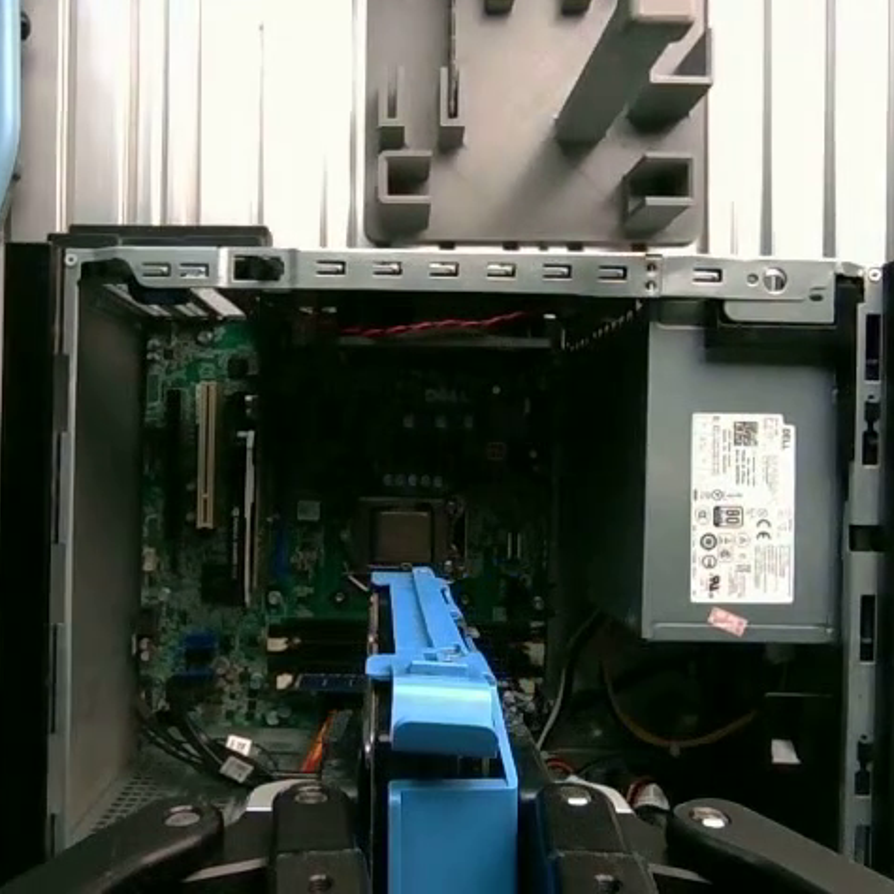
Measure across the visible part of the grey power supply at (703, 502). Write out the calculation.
Actual span ~ 12.1 cm
Edges: (698, 639), (710, 343)
Apparent span = sqrt((710 - 698)**2 + (639 - 343)**2) = 296 px
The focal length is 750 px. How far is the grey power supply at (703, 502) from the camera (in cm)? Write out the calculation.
Distance = focal length * actual span / apparent span = 750 * 12.1 / 296 = 30.7 cm
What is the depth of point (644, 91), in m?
0.423
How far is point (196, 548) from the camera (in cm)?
44.6
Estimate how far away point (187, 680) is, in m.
0.434
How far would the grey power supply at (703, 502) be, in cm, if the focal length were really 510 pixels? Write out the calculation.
Distance = focal length * actual span / apparent span = 510 * 12.1 / 296 = 20.8 cm
